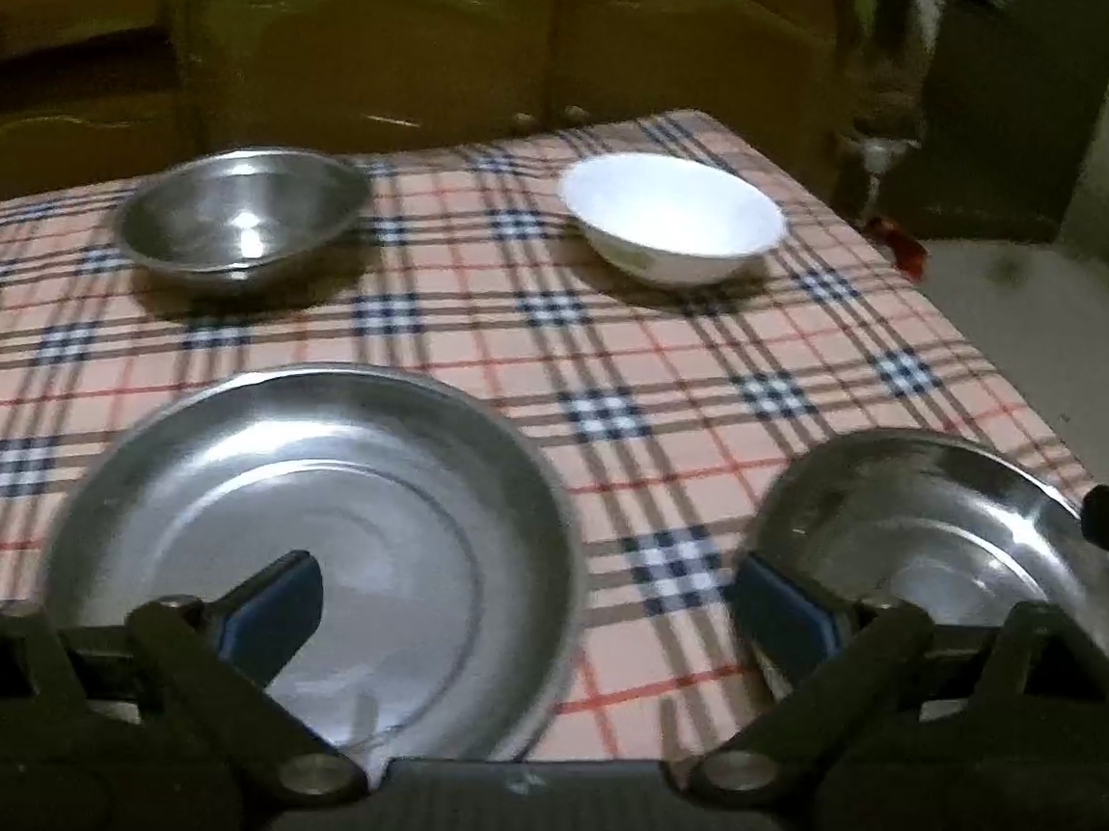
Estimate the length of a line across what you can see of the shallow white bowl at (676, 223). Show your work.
Actual size ≈ 13.9 cm
Edge pixels: (565, 205), (780, 240)
Size in the image = √((780 - 565)² + (240 - 205)²) = 218 px
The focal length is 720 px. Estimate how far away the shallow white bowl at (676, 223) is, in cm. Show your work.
Distance from the camera = focal length · actual size / size in the image = 720 · 13.9 / 218 = 45.9 cm
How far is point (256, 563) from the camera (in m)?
0.269
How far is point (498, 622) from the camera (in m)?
0.258
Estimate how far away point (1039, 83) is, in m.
1.393
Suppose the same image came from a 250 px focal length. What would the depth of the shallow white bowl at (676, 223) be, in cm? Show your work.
Distance from the camera = focal length · actual size / size in the image = 250 · 13.9 / 218 = 15.9 cm
